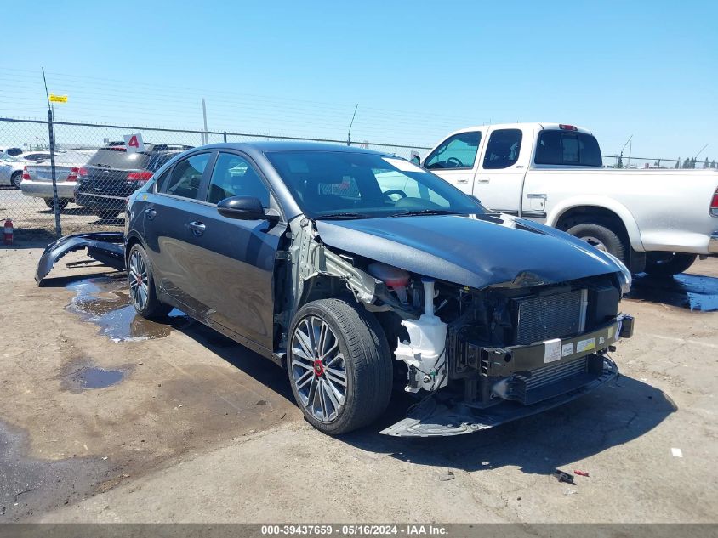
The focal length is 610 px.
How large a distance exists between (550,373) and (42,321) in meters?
4.87

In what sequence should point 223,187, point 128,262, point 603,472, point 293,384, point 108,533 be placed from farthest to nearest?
point 128,262 → point 223,187 → point 293,384 → point 603,472 → point 108,533

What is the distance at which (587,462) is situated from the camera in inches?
134

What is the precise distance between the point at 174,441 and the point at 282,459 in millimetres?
714

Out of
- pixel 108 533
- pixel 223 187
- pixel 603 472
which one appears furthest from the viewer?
pixel 223 187

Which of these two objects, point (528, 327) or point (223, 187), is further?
point (223, 187)

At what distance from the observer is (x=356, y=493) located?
3.05 m

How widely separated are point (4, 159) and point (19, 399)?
80.7ft

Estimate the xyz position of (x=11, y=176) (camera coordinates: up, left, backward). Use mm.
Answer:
(3500, 13120, -23115)

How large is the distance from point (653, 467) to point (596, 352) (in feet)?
2.37

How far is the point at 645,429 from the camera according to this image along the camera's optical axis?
3.85 meters

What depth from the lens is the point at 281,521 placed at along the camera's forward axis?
2.82 m

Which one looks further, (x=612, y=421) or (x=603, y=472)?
(x=612, y=421)

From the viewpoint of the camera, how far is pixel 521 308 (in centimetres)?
333

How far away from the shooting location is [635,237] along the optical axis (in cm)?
688

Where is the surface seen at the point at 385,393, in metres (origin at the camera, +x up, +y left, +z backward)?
(-0.71, -0.15, -3.48)

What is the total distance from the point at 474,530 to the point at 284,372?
2.40m

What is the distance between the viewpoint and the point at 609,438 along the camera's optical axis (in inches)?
146

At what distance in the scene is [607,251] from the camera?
23.3ft

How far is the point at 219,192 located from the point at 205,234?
349mm

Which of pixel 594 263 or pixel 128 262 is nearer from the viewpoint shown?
pixel 594 263

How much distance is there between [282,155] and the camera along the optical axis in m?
4.49

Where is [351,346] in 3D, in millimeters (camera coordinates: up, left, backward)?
(-430, 40, -3402)
